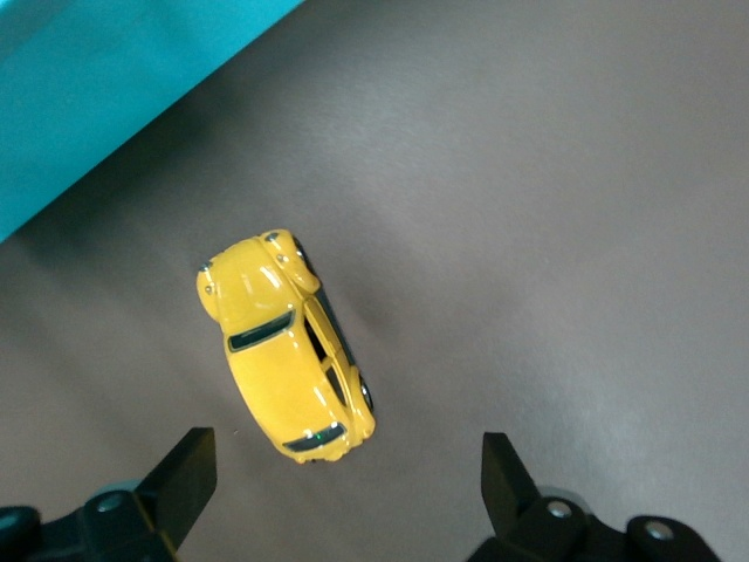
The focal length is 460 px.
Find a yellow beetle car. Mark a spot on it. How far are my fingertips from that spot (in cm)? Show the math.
Where the fingertips would meet: at (349, 457), depth ≈ 16.4 cm
Yellow beetle car: at (302, 386), depth ≈ 18.3 cm
Ahead = object depth − fingertip depth = 18.3 − 16.4 = 1.9 cm
Right of the fingertips ≈ -2.0 cm
Down from the fingertips ≈ -2.1 cm
Straight-line distance = √(ahead² + right² + down²) = √(1.9² + (-2.0)² + (-2.1)²) = 3.5 cm
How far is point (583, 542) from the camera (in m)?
0.096
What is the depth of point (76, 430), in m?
0.221
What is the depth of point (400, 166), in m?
0.199
